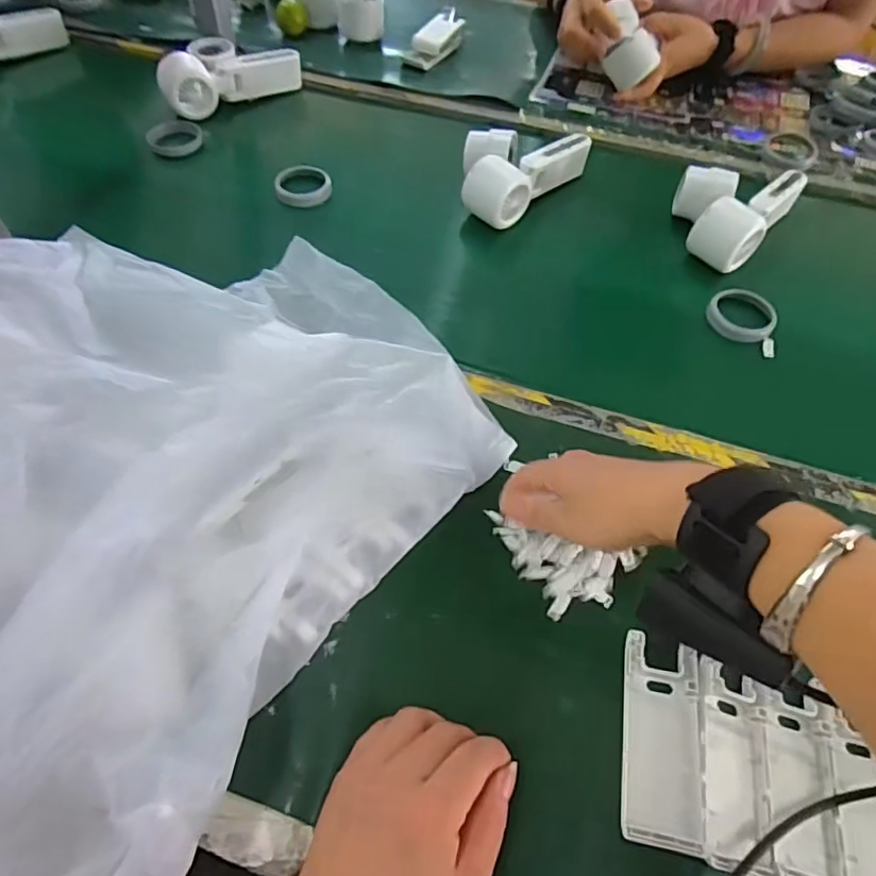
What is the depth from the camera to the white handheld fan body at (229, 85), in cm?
71.7
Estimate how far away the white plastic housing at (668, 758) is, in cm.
32.5
